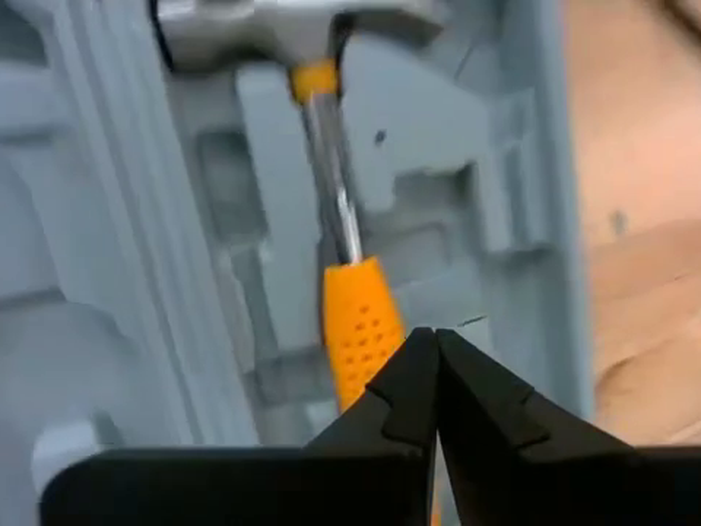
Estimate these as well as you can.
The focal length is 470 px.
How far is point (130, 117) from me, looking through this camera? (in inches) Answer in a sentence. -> It's about 5 inches away.
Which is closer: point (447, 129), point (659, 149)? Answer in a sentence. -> Point (447, 129) is closest.
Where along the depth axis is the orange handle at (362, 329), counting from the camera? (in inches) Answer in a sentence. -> The depth is 5 inches.
